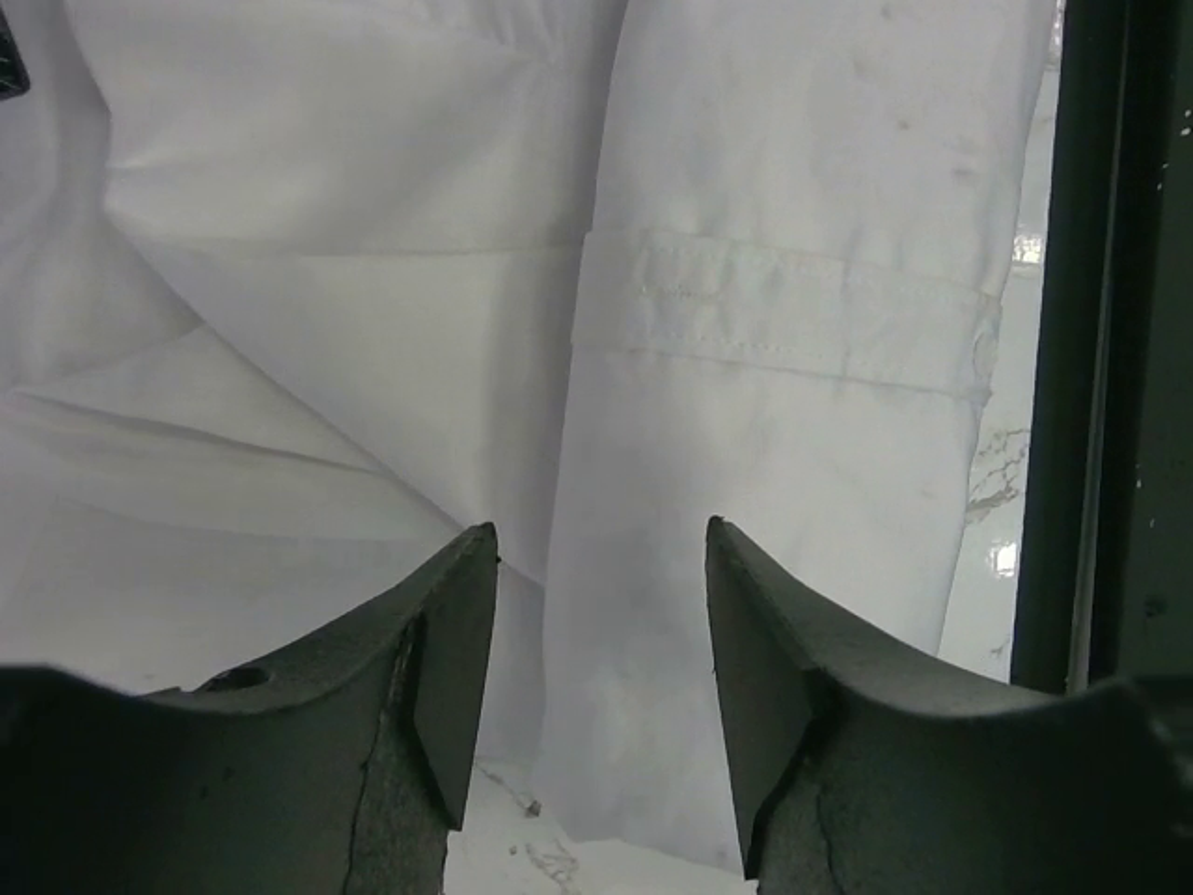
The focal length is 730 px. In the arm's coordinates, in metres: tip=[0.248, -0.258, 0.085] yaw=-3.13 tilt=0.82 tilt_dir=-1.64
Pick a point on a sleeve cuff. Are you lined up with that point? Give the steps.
Sleeve cuff: pixel (783, 327)
Going straight down, the gripper lands at: (589, 520)
Offset right in the picture ≈ 0.048 m
Offset up in the picture ≈ 0.047 m
Picture right, in the arm's axes = (cos(yaw), sin(yaw)) = (cos(-3.13), sin(-3.13)) = (-1.000, -0.012)
Picture up, in the arm's axes = (-sin(yaw), cos(yaw)) = (0.012, -1.000)
Move = offset right × picture right + offset up × picture up = 0.048 × (-1.000, -0.012) + 0.047 × (0.012, -1.000) = (-0.047, -0.048) m
Goal = tip + move = (0.248, -0.258) + (-0.047, -0.048) = (0.201, -0.306) m
Distance to move = √((-0.047)² + (-0.048)²) = 0.067 m
Lined up (within 0.02 m)? 0.067 ≥ 0.02, so no
